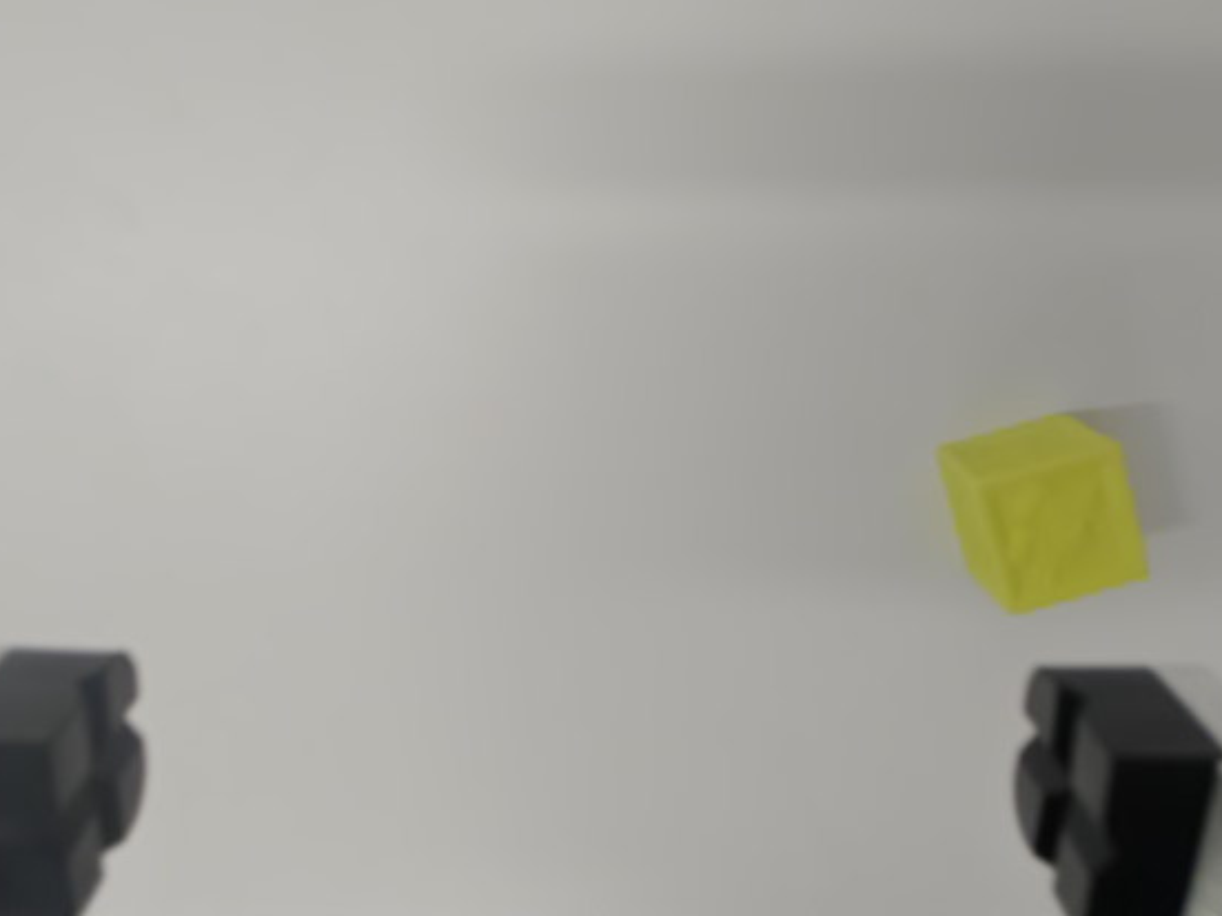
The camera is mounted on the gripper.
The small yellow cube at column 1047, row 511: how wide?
6.5 cm.

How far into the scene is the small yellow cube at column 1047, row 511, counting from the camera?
42.2 cm.

